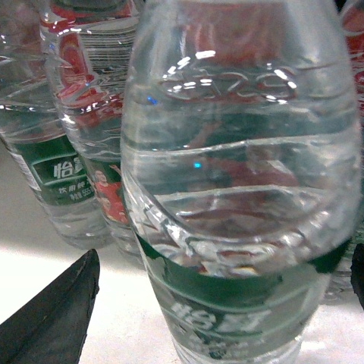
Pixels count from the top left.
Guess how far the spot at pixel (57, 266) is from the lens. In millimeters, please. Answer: 253 millimeters
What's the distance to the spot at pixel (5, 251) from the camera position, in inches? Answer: 10.7 inches
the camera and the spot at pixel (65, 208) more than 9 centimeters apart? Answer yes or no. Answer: yes
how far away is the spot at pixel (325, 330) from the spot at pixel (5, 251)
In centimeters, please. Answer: 26.4 centimeters
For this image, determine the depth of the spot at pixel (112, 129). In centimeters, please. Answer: 15.1 centimeters
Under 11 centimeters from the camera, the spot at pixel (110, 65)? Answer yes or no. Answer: no
